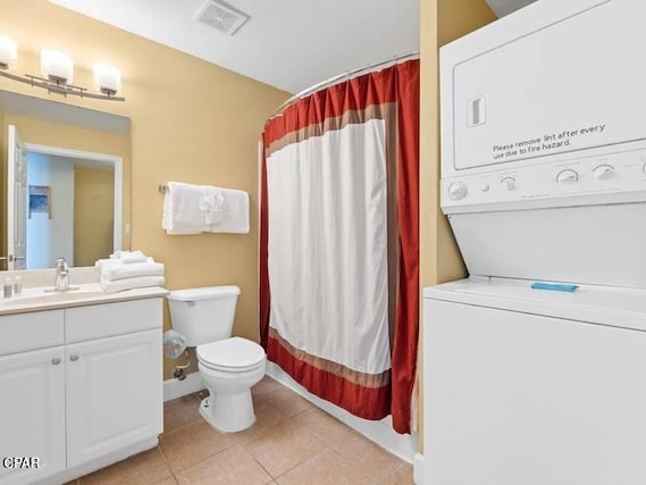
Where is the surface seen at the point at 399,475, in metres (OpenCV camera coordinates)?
(0.35, 1.09, 1.45)

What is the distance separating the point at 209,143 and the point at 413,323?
1.90 meters

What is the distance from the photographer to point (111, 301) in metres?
1.45

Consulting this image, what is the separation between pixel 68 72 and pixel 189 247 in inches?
46.7

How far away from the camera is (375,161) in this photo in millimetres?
1591

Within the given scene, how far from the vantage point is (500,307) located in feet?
2.81

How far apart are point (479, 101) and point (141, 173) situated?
1.98m

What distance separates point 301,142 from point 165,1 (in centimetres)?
106

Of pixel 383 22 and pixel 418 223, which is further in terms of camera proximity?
pixel 383 22

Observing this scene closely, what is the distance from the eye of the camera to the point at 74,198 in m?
1.84

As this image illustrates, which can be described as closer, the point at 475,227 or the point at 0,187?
the point at 475,227

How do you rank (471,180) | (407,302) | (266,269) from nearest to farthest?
(471,180) < (407,302) < (266,269)

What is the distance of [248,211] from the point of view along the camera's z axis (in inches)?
95.0

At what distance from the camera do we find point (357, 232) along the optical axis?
5.54ft

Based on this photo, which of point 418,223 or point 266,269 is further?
point 266,269

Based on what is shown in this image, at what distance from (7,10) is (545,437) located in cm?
291

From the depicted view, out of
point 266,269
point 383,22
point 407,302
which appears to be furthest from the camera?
point 266,269

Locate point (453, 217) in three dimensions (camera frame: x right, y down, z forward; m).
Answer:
(0.48, -0.09, 1.14)

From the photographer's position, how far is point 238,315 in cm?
246

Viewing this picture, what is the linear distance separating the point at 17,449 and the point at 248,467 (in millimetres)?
941

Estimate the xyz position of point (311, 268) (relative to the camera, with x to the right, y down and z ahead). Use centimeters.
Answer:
(-7, 17, 197)

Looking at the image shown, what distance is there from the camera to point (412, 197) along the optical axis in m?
1.46

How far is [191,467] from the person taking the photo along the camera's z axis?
4.91 ft
